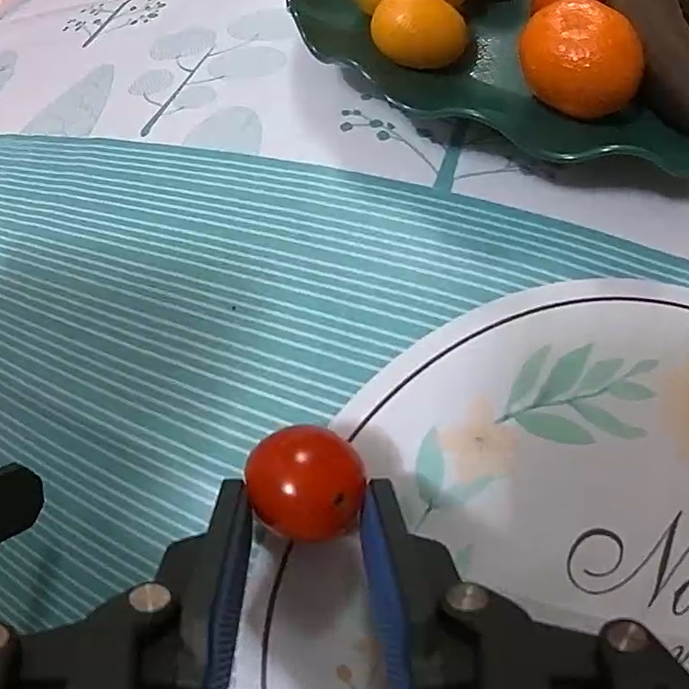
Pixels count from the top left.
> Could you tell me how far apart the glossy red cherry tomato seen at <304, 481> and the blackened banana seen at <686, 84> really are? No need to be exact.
168 mm
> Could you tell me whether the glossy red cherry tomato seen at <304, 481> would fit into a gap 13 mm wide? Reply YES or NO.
NO
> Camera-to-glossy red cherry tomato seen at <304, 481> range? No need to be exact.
110 mm
